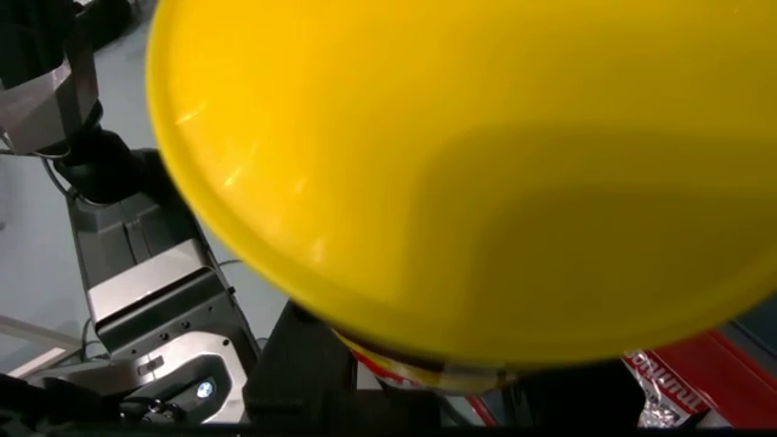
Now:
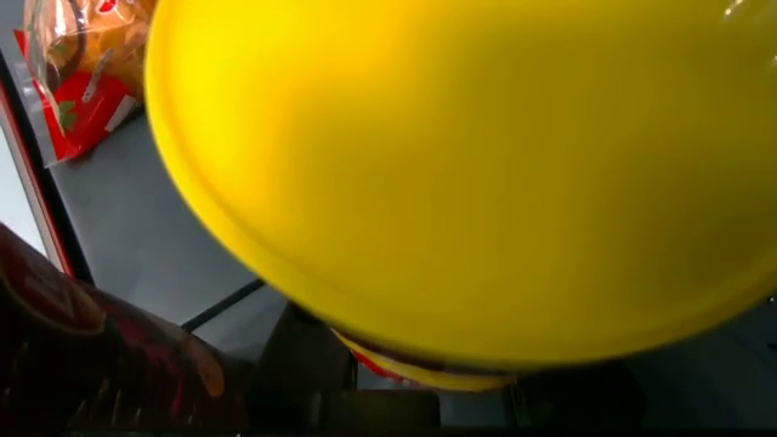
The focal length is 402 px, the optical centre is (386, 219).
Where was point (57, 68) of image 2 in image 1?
out of view
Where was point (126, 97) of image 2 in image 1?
out of view
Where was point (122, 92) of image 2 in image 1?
out of view
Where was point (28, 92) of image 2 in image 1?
out of view
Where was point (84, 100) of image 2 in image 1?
out of view
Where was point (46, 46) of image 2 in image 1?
out of view
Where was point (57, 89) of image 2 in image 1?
out of view
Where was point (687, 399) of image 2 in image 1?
out of view
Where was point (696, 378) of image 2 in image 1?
out of view
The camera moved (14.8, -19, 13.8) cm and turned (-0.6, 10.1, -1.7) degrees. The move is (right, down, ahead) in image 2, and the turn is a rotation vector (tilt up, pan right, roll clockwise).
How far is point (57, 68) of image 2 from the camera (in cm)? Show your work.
Match in image 1: out of view, so can't triangulate
Depth ≈ 26.5 cm
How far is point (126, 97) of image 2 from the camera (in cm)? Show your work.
Match in image 1: out of view, so can't triangulate
Depth ≈ 29.6 cm
